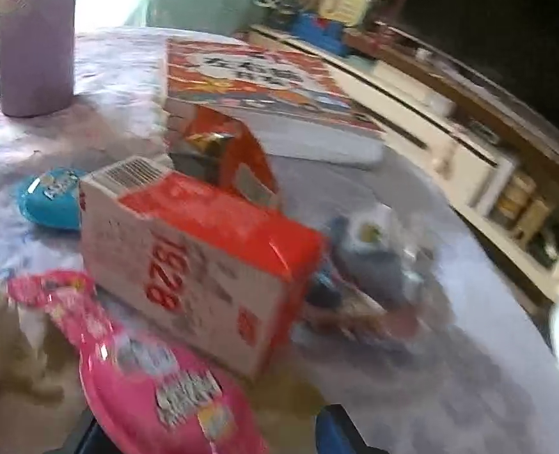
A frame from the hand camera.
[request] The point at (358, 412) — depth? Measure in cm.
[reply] 12.5 centimetres.
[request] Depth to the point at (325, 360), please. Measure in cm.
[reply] 13.8 centimetres.
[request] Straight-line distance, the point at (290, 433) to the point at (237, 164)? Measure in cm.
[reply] 11.7 centimetres.
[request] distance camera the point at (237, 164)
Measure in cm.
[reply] 17.9 centimetres.
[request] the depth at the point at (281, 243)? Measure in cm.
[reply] 11.5 centimetres.
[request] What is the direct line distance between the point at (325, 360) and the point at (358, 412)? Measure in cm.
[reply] 2.3 centimetres.
